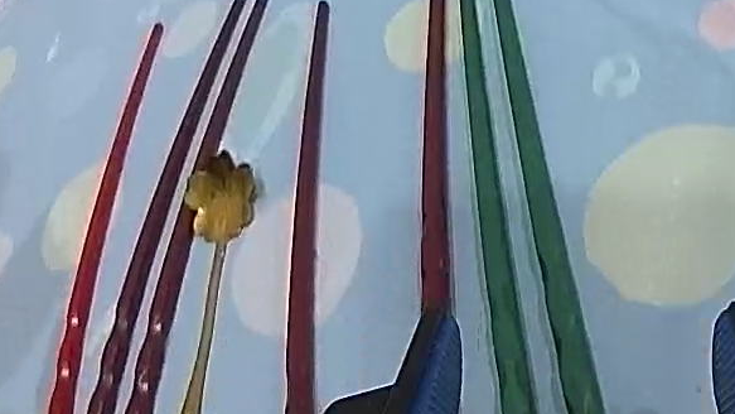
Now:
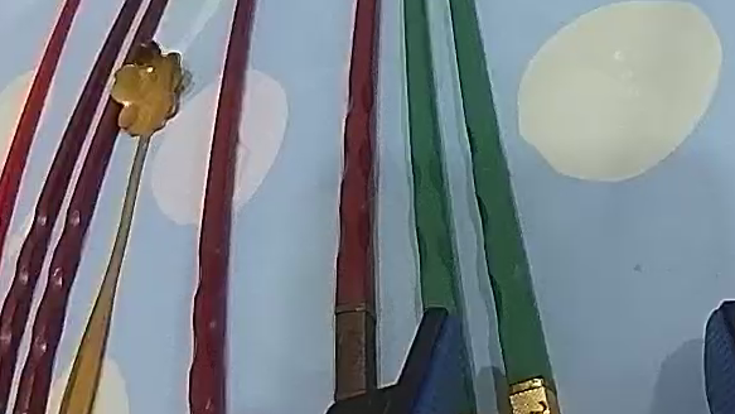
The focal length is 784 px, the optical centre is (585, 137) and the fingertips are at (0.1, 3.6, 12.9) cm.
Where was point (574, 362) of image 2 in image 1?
out of view
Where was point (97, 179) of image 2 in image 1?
[176, 285]
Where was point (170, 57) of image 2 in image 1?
[242, 167]
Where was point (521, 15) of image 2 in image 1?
[583, 138]
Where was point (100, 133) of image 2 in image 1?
[175, 238]
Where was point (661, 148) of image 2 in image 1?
[720, 274]
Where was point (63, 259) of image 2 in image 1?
[147, 363]
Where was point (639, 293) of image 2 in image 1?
[701, 412]
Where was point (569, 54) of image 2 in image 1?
[630, 180]
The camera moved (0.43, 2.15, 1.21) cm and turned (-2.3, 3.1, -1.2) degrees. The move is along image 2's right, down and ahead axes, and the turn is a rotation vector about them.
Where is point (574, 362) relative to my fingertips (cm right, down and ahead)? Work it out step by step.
In image 1: out of view, so can't triangulate
Depth by eye ≈ 13.7 cm
Right of the camera ≈ -0.2 cm
Down from the camera ≈ 4.1 cm
From the fingertips = (right, down, depth) − fingertips = (-0.2, 4.1, 13.7) − (0.1, 3.6, 12.9) = (-0.3, 0.5, 0.8) cm
Would the fingertips close on that exact spot? maybe
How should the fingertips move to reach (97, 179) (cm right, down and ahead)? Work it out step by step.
In image 1: (176, 285)
Lens distortion: too large to triangulate
Depth by eye ≈ 19.6 cm
Right of the camera ≈ -14.2 cm
Down from the camera ≈ 1.2 cm
From the fingertips = (right, down, depth) − fingertips = (-14.2, 1.2, 19.6) − (0.1, 3.6, 12.9) = (-14.3, -2.4, 6.7) cm
Would the fingertips close on that exact spot? no
